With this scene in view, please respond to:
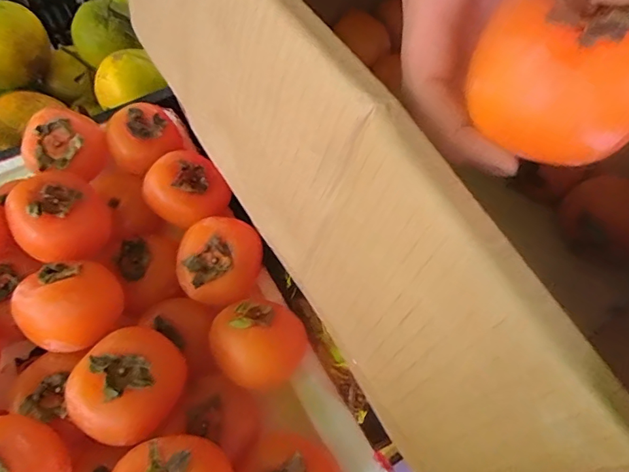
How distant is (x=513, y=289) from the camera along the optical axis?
143mm

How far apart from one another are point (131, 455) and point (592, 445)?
241 millimetres

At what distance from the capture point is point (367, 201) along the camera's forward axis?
0.19 m

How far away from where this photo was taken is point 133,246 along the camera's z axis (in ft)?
1.26

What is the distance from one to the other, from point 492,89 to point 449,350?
0.10m

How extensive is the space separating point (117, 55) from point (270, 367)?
1.431ft

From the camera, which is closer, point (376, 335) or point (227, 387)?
point (376, 335)

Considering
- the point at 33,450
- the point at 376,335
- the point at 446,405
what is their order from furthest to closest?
the point at 33,450, the point at 376,335, the point at 446,405

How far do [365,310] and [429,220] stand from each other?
0.07 metres

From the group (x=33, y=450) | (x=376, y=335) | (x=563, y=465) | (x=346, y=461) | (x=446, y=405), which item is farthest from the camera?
(x=346, y=461)

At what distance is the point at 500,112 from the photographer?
165 mm

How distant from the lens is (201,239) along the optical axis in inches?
14.33

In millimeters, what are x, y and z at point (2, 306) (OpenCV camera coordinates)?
(-240, 55, 353)

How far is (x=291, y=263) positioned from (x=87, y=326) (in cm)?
16.3

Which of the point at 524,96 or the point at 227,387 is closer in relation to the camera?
the point at 524,96

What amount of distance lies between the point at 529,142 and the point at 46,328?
308mm

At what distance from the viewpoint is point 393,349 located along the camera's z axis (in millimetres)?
202

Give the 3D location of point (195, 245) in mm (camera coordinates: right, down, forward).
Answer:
(-94, 7, 362)

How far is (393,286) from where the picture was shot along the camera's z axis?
7.49 inches

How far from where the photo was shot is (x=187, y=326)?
1.166ft

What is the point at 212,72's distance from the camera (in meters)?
0.27

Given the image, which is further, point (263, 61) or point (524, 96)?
point (263, 61)

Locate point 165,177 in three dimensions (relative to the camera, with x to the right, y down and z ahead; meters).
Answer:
(-0.127, -0.050, 0.388)
